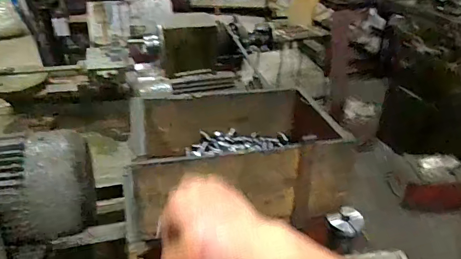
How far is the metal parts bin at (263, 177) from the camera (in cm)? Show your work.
Opposite edges: (123, 176), (354, 160)
True size: about 42.1 cm
Apparent size = sqrt((354 - 123)^2 + (176 - 160)^2) = 232 px
Focal length: about 400 px
Distance from the camera = focal length * true size / apparent size = 400 * 42.1 / 232 = 72.6 cm
